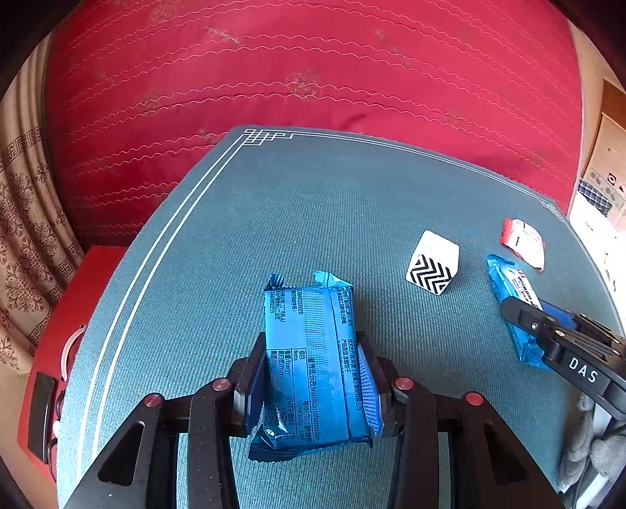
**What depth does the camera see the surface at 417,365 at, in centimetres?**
13.4 centimetres

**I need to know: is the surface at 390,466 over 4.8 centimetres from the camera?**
yes

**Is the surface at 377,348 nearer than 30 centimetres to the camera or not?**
yes

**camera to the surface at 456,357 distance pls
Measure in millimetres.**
138 millimetres

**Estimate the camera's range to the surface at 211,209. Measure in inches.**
8.4 inches

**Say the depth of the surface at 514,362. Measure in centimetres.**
13.3 centimetres

